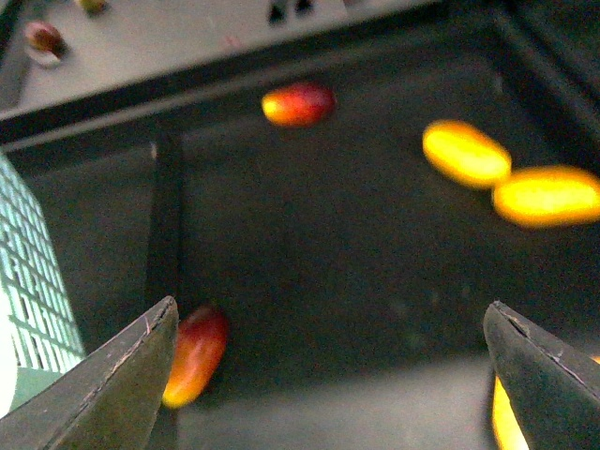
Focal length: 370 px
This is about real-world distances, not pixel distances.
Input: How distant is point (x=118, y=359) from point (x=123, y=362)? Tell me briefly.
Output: 0.1 centimeters or so.
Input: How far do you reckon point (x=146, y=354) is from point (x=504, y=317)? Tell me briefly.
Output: Roughly 8.5 centimeters.
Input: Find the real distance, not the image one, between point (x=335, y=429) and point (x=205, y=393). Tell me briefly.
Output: Best guess: 16.7 centimeters.
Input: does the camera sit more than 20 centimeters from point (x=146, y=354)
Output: no
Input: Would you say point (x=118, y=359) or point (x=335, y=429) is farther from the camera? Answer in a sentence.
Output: Point (x=335, y=429) is farther.
